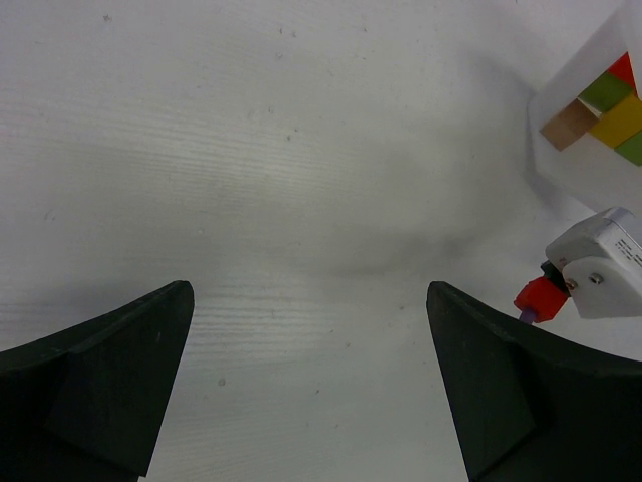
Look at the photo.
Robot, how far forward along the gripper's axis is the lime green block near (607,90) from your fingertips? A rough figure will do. 180 mm
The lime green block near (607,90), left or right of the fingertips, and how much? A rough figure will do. Right by 207 mm
